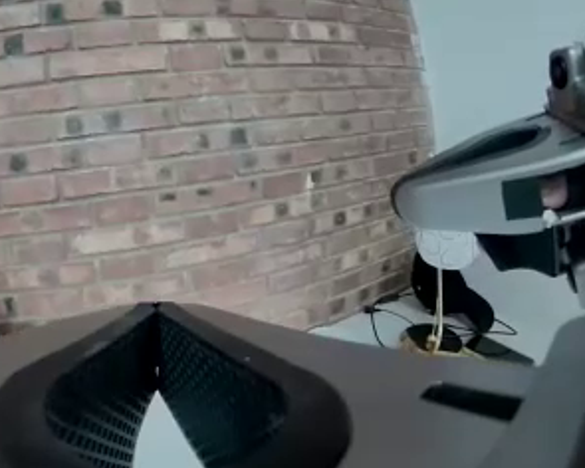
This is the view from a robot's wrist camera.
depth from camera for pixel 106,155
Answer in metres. approximately 0.460 m
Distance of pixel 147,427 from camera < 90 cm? yes
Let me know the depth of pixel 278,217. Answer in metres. approximately 0.707 m
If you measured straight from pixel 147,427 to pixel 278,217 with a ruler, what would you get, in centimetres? approximately 51.2 cm
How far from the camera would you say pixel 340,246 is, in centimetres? approximately 83.6 cm
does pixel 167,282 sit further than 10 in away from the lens yes
